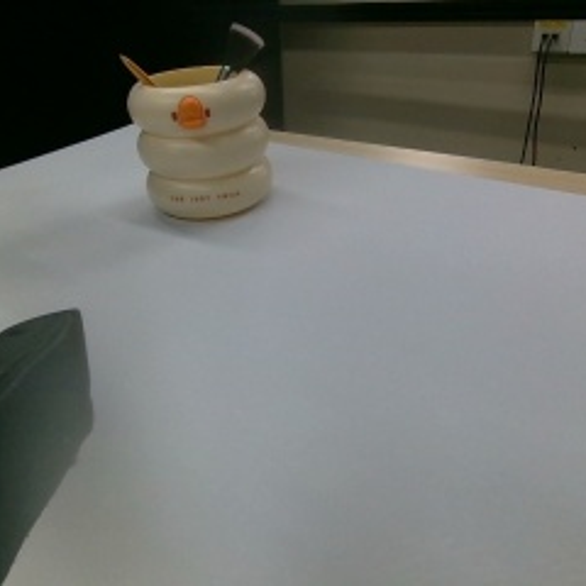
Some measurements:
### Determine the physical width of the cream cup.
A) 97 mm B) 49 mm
A)

